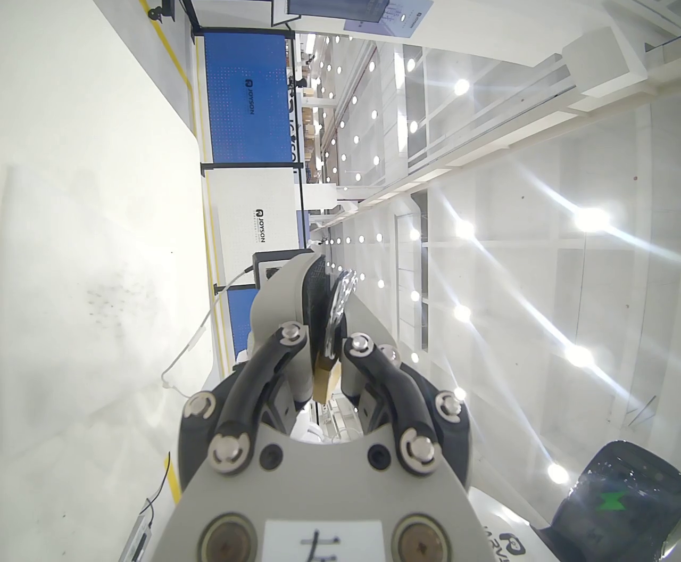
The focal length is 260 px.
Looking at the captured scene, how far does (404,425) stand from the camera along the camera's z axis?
0.210ft

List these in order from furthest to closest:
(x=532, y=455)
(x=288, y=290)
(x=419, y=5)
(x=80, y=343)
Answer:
(x=532, y=455), (x=419, y=5), (x=80, y=343), (x=288, y=290)

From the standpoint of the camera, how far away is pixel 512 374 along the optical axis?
12.961 feet

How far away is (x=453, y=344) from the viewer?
4.775m

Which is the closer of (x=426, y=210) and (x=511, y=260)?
(x=511, y=260)

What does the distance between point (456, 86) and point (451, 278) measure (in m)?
3.119

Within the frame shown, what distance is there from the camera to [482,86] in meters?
3.559

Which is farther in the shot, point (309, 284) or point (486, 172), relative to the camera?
point (486, 172)

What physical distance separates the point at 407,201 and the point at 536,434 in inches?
183.40

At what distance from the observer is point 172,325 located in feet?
1.382

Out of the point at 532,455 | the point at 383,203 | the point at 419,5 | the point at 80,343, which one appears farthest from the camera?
the point at 383,203

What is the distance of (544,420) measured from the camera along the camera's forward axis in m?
3.610

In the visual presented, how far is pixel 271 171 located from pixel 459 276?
3.623 meters

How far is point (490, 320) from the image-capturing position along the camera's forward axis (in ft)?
13.644

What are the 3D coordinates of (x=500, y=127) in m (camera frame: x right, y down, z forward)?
(2.416, -2.177, 3.454)

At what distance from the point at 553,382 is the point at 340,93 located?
22.935ft

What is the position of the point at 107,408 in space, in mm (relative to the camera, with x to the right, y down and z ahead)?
(-236, 135, 252)

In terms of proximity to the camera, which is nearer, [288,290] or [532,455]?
[288,290]

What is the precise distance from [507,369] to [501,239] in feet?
6.870

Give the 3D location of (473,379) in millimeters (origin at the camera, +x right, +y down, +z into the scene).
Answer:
(2575, 1766, 4502)

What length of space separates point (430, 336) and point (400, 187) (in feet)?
10.025

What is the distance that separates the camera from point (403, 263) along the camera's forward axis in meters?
5.676

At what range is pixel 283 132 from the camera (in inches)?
109.04
